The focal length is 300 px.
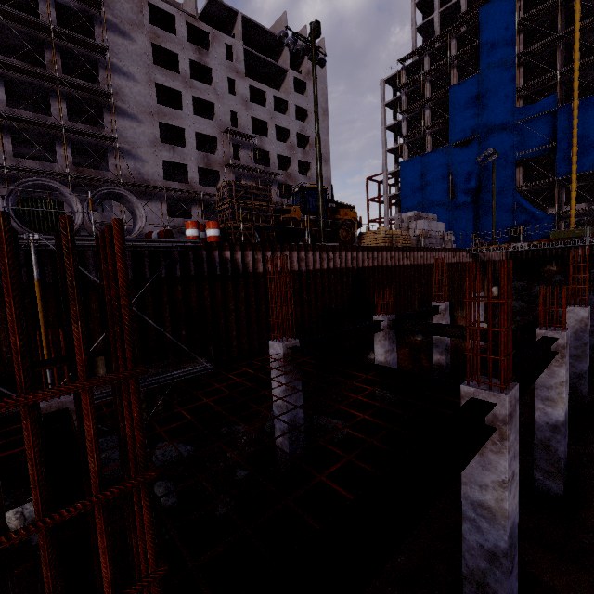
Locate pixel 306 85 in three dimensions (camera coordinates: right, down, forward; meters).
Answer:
(1.52, -32.84, 46.19)

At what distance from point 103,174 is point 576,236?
4988 centimetres

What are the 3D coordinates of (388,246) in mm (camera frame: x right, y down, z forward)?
(5877, -3252, 19094)

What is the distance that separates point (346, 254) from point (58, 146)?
1120 inches

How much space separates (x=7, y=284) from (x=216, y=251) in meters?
10.8

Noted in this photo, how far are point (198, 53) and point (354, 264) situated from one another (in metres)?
35.3

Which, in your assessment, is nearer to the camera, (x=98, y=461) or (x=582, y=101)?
(x=98, y=461)

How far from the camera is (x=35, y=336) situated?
7.98 m

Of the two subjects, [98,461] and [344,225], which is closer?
[98,461]

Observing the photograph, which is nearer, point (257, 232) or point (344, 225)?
point (257, 232)

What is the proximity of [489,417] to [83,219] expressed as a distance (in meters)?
11.9

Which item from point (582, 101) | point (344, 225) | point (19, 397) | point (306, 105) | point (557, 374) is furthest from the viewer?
point (306, 105)

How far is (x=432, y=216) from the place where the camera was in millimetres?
25906

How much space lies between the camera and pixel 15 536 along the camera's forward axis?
0.87 metres

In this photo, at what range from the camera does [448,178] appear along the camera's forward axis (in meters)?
44.2

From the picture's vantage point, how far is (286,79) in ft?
145

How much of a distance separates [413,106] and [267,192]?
154 ft

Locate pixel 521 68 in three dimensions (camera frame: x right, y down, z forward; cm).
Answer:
(2870, -2930, 3803)

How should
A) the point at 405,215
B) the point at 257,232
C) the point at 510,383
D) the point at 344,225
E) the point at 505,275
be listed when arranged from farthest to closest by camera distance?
the point at 405,215, the point at 344,225, the point at 257,232, the point at 510,383, the point at 505,275

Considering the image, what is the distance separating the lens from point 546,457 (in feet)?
25.9

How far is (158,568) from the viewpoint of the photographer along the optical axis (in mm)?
1157

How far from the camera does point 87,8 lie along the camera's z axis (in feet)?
91.1

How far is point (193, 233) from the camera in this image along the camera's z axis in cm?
1168
